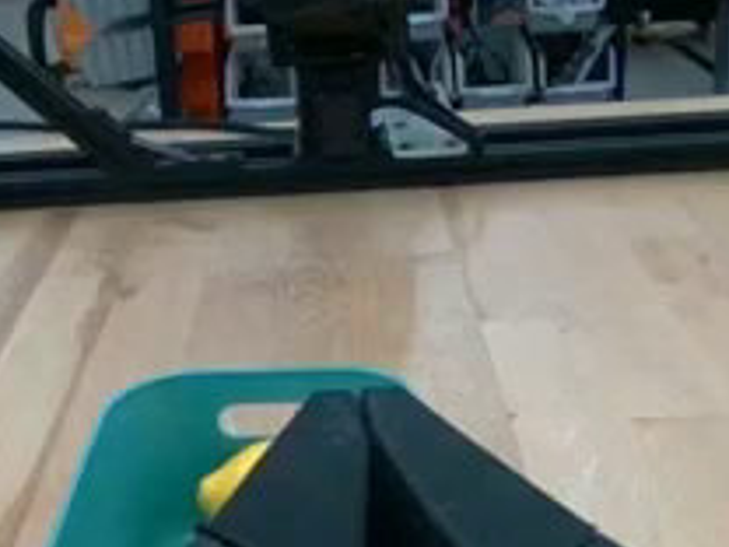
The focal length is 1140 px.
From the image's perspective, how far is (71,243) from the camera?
2.288 ft

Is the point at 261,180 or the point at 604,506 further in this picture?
the point at 261,180

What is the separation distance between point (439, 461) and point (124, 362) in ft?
1.56

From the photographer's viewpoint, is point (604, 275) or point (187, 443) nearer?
point (187, 443)

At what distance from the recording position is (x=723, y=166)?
2.533 feet

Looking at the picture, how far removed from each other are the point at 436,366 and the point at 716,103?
449 millimetres

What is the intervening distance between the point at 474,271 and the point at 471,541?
0.56 meters

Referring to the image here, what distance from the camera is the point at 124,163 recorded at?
30.16 inches

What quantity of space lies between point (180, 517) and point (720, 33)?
279.9 centimetres

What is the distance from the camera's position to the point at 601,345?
543 mm

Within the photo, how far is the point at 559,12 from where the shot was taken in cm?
238.3

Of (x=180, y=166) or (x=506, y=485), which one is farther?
(x=180, y=166)

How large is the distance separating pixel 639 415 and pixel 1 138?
0.59 meters

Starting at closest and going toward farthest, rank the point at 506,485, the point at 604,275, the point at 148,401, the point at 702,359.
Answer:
1. the point at 506,485
2. the point at 148,401
3. the point at 702,359
4. the point at 604,275

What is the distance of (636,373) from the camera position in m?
0.52

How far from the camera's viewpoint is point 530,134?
81.5 cm

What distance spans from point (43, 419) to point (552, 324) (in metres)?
0.24

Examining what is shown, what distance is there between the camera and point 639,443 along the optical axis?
0.46 m

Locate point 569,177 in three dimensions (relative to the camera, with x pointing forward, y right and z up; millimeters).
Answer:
(771, 134, 64)

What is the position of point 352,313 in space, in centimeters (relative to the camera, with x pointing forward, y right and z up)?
(58.7, -0.8, -2.0)

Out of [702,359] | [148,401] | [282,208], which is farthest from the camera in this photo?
[282,208]

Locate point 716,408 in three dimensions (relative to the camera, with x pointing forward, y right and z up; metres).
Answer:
(0.485, 0.143, -0.055)

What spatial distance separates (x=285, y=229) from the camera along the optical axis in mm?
709
